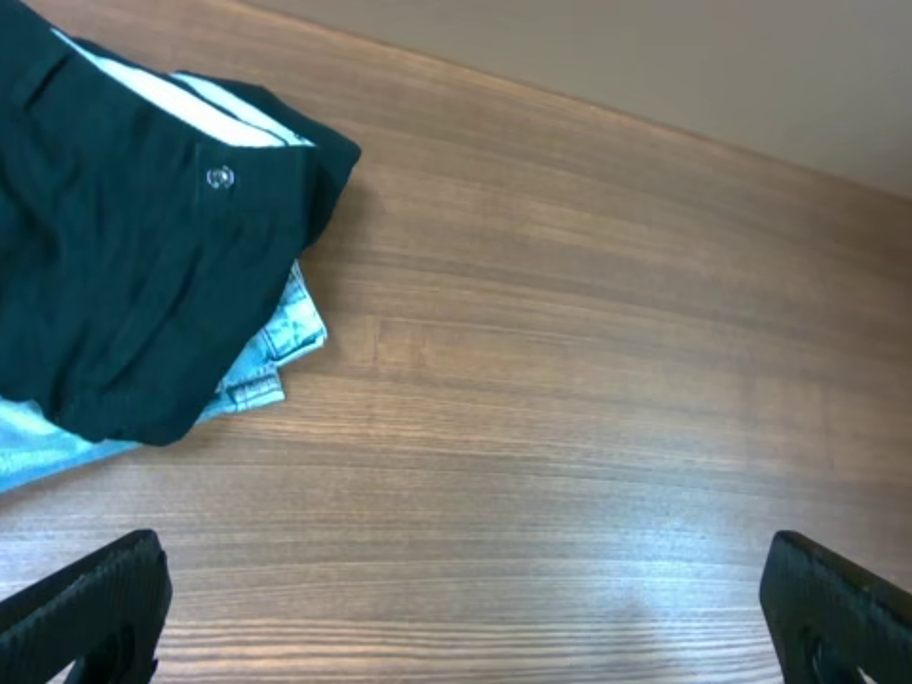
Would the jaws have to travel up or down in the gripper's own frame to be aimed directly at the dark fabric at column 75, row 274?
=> down
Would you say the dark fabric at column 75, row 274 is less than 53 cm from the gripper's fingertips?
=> yes
